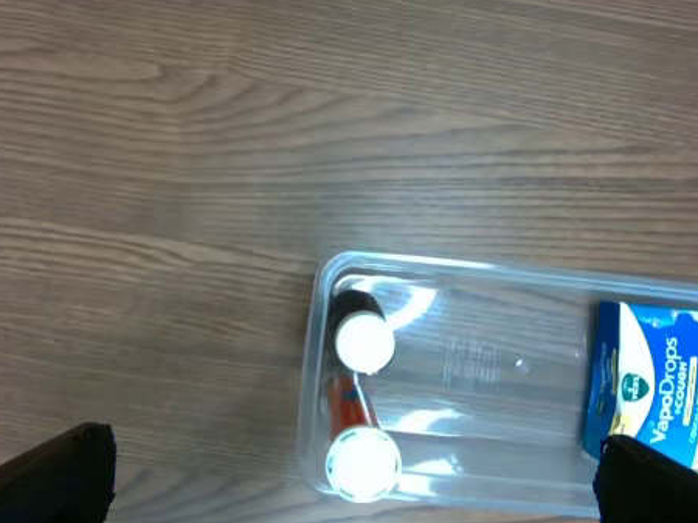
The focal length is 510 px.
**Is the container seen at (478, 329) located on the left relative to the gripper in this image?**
nope

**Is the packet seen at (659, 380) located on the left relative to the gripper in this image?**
nope

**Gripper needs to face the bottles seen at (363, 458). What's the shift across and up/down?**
Jog 0.2 inches right and 2.5 inches down.

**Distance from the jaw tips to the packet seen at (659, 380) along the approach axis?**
7.8 inches ahead.

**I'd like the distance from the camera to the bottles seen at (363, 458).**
Estimated at 7.0 inches.

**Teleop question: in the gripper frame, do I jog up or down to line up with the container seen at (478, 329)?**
Shift down.

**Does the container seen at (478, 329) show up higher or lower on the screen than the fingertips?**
The container seen at (478, 329) is higher in the 2D image.

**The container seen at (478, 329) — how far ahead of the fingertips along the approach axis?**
9.7 inches or so.

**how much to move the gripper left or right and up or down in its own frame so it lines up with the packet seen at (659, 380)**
Shift 8.0 inches right and 5.4 inches down.

